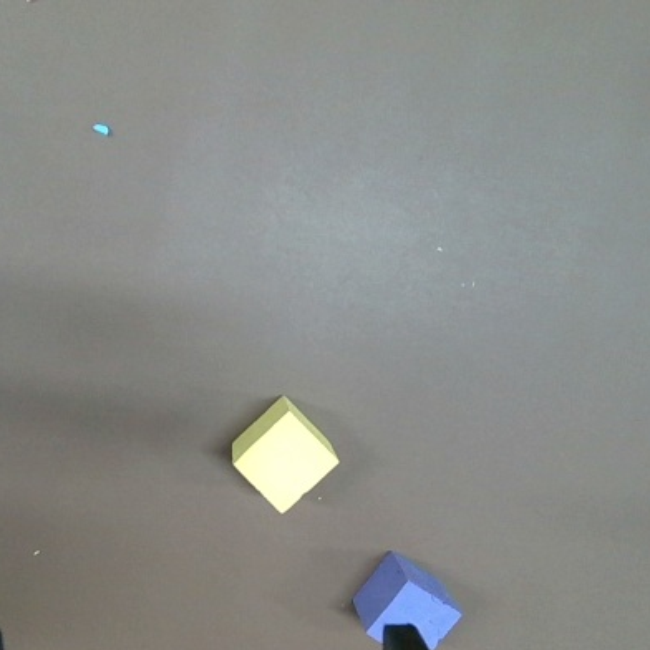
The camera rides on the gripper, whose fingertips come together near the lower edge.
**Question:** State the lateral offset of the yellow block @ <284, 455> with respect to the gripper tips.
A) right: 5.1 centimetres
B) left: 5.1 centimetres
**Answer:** A)

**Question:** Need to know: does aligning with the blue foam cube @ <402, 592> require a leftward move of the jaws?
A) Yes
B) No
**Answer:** B)

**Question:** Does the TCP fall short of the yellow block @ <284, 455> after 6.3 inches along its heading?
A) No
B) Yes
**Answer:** B)

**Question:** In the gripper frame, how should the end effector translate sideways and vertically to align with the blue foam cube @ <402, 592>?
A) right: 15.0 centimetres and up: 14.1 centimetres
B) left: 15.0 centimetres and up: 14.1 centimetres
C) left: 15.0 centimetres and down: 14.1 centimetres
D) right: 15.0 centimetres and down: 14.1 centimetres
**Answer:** D)

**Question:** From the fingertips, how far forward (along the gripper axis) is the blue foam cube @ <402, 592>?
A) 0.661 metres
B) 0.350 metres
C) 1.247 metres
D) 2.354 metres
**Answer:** B)

